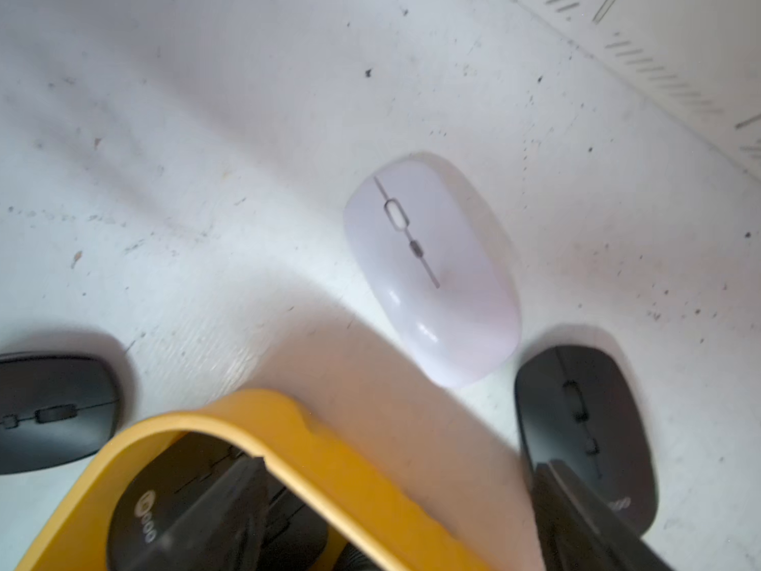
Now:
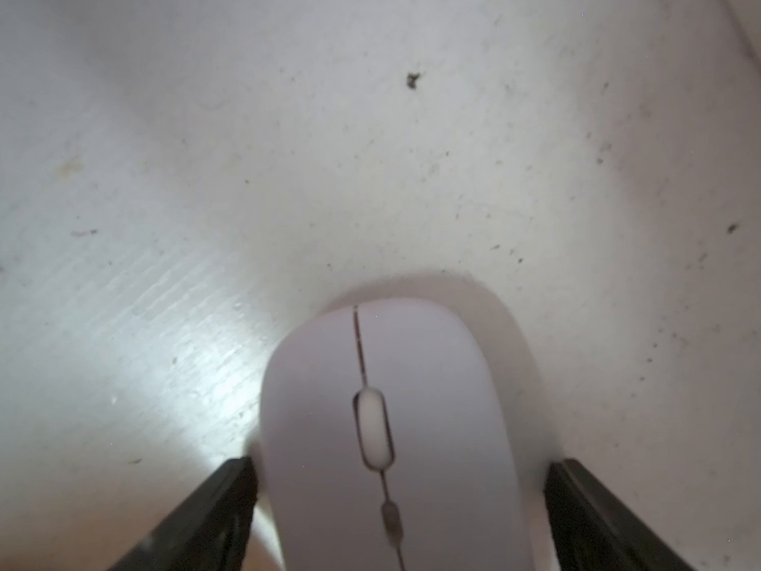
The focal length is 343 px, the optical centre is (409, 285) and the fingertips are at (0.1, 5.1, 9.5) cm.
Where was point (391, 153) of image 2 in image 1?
[368, 109]
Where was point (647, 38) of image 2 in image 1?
[466, 12]
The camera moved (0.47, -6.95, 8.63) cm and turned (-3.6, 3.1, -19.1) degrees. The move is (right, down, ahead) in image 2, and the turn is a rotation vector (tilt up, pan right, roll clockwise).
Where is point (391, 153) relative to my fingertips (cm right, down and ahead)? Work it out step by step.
In image 1: (368, 109)
Lens distortion: small, but non-square pixels can throw off triangulation
Depth by eye ≈ 8.7 cm
Right of the camera ≈ -0.5 cm
Down from the camera ≈ -3.1 cm
Offset = (right, down, depth) - fingertips = (-0.5, -3.1, 8.7) - (0.1, 5.1, 9.5) = (-0.6, -8.2, -0.8) cm
Between the fingers? no
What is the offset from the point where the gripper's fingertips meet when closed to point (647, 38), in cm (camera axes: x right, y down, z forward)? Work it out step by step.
In image 1: (466, 12)
Lens distortion: small, but non-square pixels can throw off triangulation
Depth by eye ≈ 8.4 cm
Right of the camera ≈ 5.8 cm
Down from the camera ≈ -5.6 cm
Offset = (right, down, depth) - fingertips = (5.8, -5.6, 8.4) - (0.1, 5.1, 9.5) = (5.7, -10.7, -1.1) cm
Between the fingers? no
